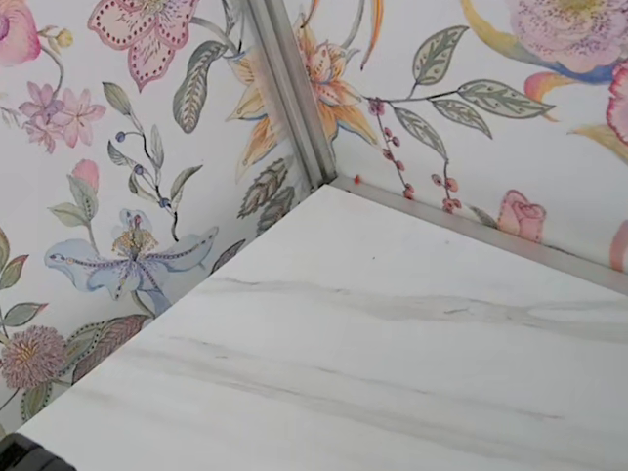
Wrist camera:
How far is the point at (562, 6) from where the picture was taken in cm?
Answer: 59.7 cm
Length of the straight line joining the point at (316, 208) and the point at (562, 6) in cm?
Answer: 36.4 cm
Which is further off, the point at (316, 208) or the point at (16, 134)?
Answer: the point at (316, 208)
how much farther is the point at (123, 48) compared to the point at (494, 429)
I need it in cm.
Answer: 16.6 cm
